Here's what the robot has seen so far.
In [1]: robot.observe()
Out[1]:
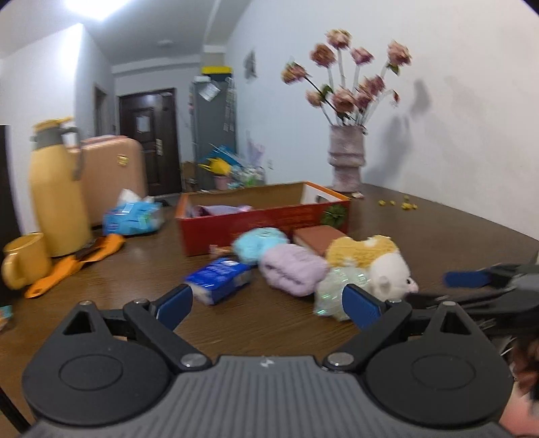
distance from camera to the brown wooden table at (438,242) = 0.422 m
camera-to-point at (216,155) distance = 2.874 m
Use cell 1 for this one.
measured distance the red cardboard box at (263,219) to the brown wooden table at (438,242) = 0.355 m
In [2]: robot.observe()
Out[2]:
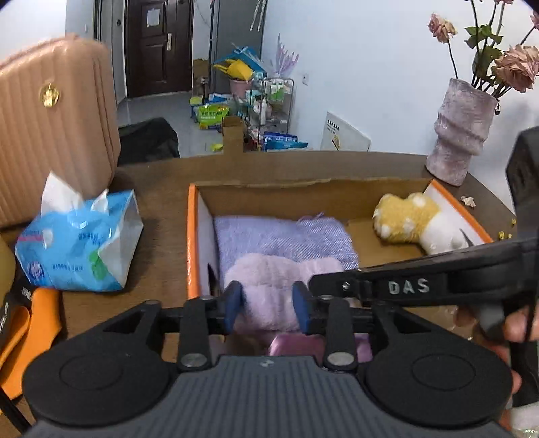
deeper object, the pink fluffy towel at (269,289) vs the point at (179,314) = The pink fluffy towel at (269,289)
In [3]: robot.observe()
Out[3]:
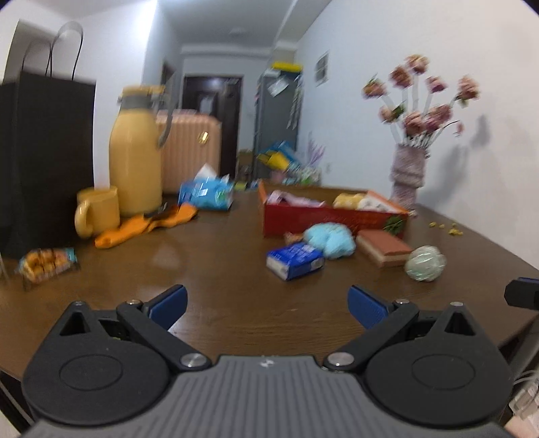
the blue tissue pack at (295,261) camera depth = 0.353 m
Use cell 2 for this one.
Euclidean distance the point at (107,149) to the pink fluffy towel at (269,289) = 0.300 m
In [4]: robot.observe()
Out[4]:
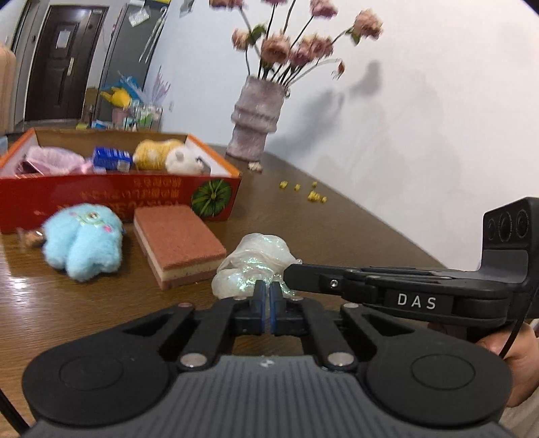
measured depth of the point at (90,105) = 2.883 m
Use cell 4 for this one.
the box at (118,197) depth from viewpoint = 0.242 m
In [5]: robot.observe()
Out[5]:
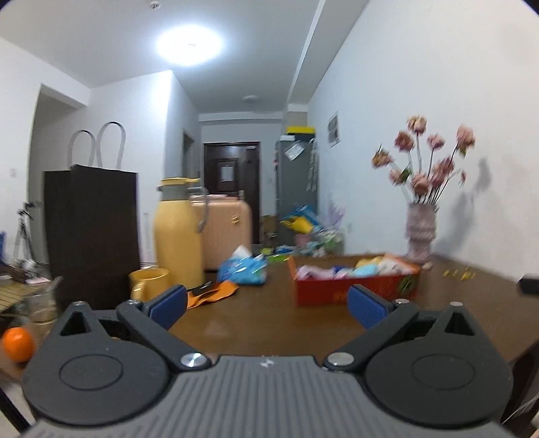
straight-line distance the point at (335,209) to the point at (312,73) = 1.744 m
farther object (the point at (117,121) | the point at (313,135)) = The point at (313,135)
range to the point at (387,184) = 1.528 m
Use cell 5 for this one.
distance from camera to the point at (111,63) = 2.151 m
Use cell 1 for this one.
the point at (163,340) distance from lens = 0.067 m
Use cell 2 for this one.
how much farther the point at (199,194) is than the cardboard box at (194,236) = 0.054 m
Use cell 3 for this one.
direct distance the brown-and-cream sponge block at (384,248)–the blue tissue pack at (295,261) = 0.175 m
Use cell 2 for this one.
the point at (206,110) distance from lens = 2.329 m
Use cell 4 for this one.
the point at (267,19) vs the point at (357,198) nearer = The point at (357,198)
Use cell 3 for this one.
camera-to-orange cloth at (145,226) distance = 0.467 m
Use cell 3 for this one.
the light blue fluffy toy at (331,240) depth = 0.431 m
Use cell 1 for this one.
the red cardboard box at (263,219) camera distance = 0.445 m
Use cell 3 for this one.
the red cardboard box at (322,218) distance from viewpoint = 0.483 m
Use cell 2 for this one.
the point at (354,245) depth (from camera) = 0.290 m
